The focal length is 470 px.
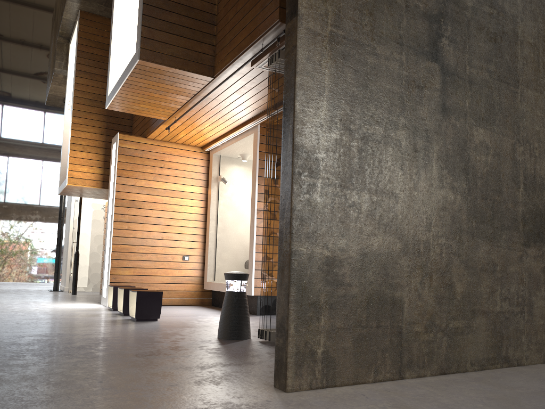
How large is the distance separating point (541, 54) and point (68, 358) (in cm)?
481

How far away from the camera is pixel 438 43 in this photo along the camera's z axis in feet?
11.9

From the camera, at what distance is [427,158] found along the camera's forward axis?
137 inches

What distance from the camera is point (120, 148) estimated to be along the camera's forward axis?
8.43 meters

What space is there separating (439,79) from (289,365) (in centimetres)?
241

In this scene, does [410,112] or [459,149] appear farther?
[459,149]

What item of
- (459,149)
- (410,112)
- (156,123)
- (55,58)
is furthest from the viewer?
(55,58)

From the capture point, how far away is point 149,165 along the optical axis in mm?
8693

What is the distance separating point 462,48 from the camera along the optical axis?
148 inches

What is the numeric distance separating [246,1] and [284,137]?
2894 millimetres

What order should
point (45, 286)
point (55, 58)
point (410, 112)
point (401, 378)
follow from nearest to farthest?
point (401, 378)
point (410, 112)
point (55, 58)
point (45, 286)

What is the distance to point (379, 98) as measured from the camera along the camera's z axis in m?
3.28

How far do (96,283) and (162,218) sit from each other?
469cm

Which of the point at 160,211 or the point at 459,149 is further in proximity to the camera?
the point at 160,211

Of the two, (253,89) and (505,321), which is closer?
(505,321)

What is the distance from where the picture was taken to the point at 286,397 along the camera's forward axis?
8.77ft

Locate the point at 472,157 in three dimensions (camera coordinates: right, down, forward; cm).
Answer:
(158, -56, 373)

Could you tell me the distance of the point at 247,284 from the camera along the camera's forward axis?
26.3 feet

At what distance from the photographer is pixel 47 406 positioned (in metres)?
2.35

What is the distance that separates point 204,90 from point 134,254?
3525 mm

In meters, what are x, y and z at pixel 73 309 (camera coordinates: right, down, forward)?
(-3.17, 1.29, 7.52)

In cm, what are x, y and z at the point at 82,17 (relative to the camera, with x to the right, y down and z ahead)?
(-379, -419, 938)

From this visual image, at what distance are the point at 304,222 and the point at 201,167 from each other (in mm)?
6564
